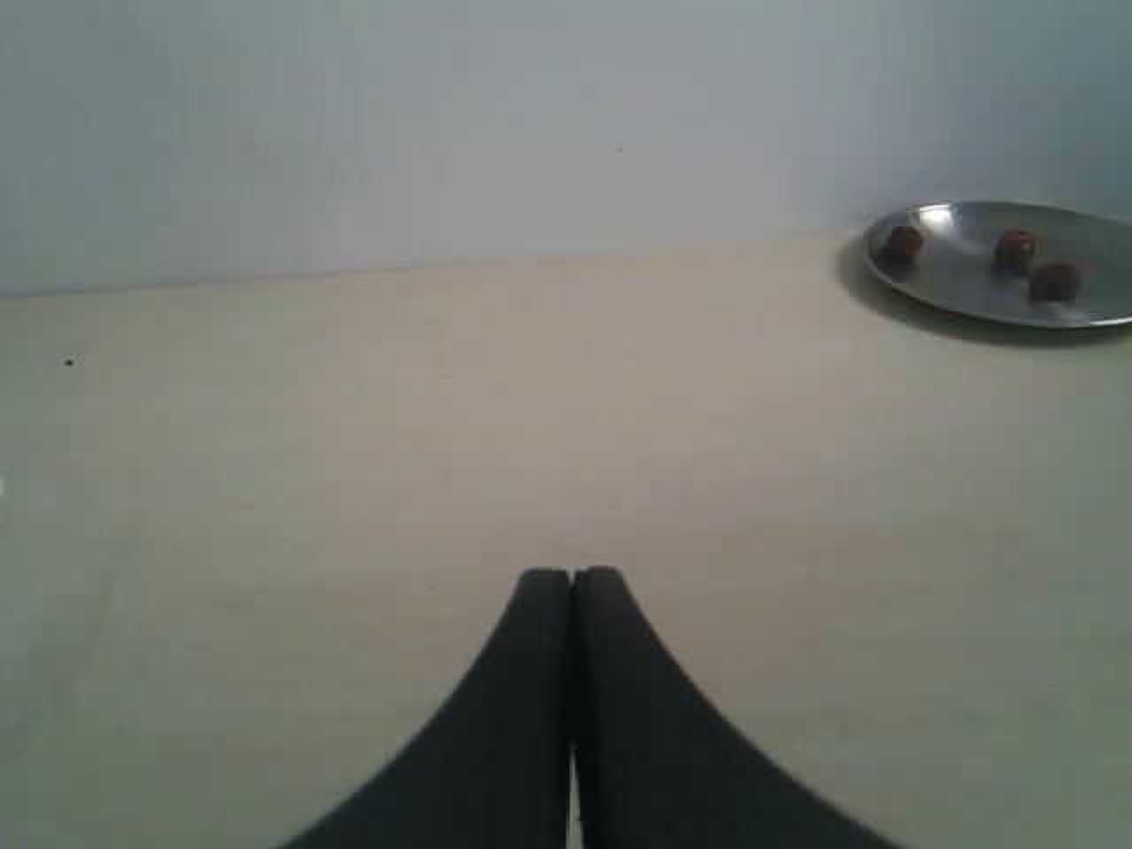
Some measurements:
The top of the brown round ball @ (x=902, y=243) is 0.017 m above the table.
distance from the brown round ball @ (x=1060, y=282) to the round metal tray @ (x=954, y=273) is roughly 0.065 m
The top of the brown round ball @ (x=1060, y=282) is 0.017 m above the table.
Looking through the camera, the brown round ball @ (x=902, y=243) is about 0.633 m away.
